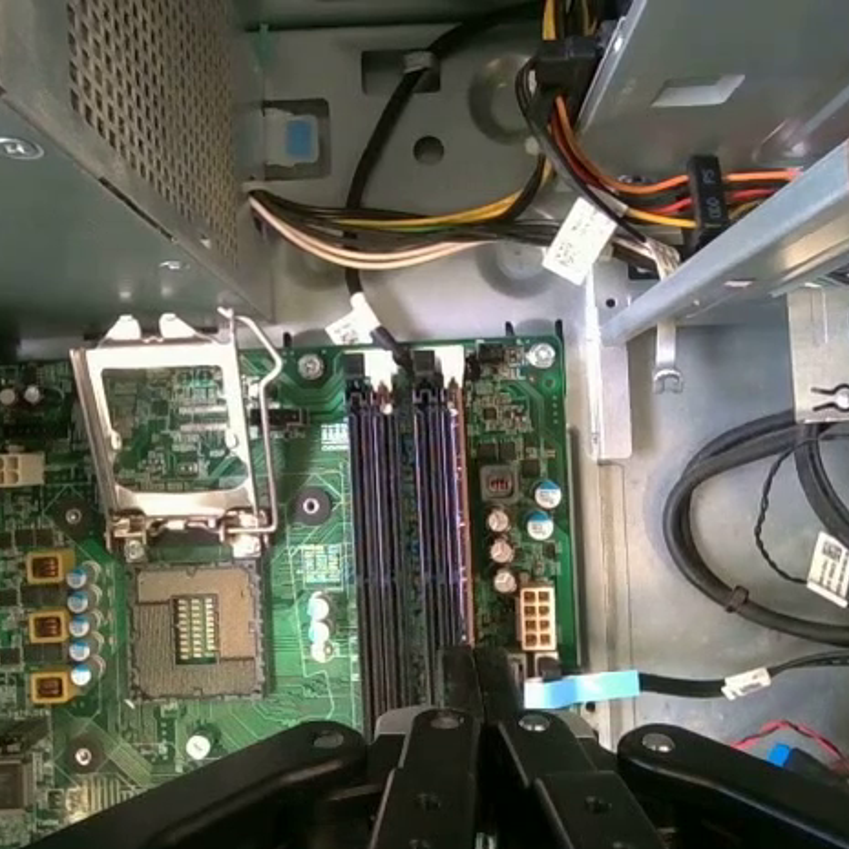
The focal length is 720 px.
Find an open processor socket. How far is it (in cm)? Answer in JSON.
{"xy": [194, 630], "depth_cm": 22.3}
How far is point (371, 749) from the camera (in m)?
0.11
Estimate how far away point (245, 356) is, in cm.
22.2
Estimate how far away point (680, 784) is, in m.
0.10
